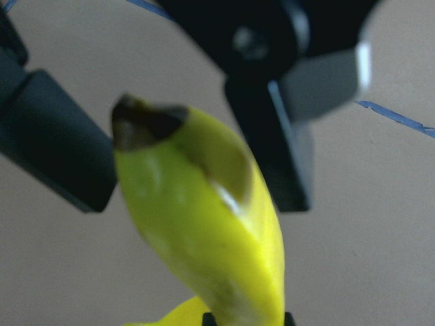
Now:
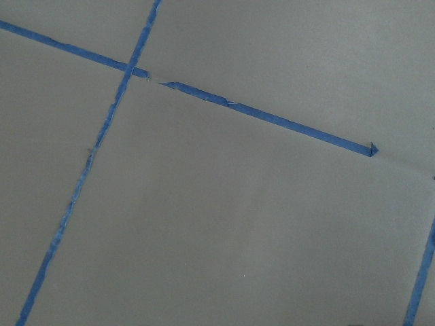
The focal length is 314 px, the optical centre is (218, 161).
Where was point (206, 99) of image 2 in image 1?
[402, 122]
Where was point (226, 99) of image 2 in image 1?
[423, 125]
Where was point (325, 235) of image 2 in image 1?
out of view
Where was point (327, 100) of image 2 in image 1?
out of view
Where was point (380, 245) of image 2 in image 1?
out of view
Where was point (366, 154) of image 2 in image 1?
out of view
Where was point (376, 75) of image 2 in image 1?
out of view
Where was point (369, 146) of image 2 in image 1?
out of view
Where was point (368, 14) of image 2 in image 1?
out of view
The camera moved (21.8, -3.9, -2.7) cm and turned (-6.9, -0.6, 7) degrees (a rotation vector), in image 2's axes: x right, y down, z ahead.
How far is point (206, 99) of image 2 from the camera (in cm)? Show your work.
Same point in image 1: (402, 122)
Lens distortion: small
Without the rotation = (402, 122) rotated by (6.9, 0.6, -7) degrees = (403, 59)
Shift in x = 403 - 206 = 197 px
Pixels from centre = 403 - 218 = 185 px
Depth = (focal length * move right - pixels from centre * move ahead) / shift = (314 * 21.8 - 185 * (-2.7)) / 197 = (6845.2 - (-499.5)) / 197 = 7344.7 / 197 = 37.3 cm
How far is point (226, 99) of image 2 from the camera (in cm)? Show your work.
Same point in image 1: (423, 125)
Lens distortion: small
Without the rotation = (423, 125) rotated by (6.9, 0.6, -7) degrees = (425, 60)
Shift in x = 425 - 226 = 199 px
Pixels from centre = 425 - 218 = 207 px
Depth = (focal length * move right - pixels from centre * move ahead) / shift = (314 * 21.8 - 207 * (-2.7)) / 199 = (6845.2 - (-558.9)) / 199 = 7404.1 / 199 = 37.2 cm
